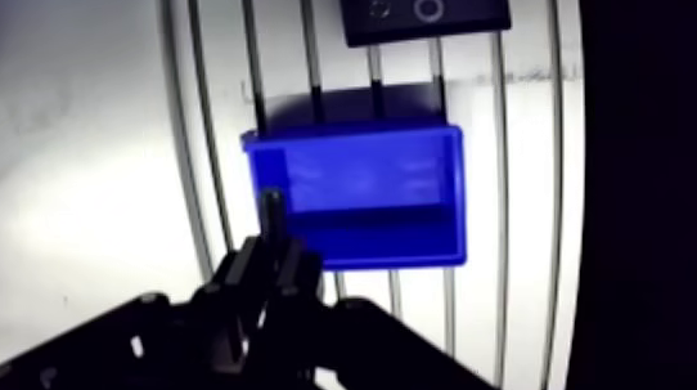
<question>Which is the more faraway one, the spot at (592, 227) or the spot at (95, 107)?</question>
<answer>spot at (592, 227)</answer>
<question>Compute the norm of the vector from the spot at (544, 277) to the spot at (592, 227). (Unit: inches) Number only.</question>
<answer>40.9</answer>
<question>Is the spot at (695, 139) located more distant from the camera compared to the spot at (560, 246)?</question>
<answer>Yes</answer>
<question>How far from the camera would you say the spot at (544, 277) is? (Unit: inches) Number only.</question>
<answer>16.7</answer>
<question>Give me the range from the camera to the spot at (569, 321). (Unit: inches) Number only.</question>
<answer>17.1</answer>
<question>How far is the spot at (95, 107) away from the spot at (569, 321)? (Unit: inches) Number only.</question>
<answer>19.6</answer>
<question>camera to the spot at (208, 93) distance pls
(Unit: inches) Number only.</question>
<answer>16.2</answer>
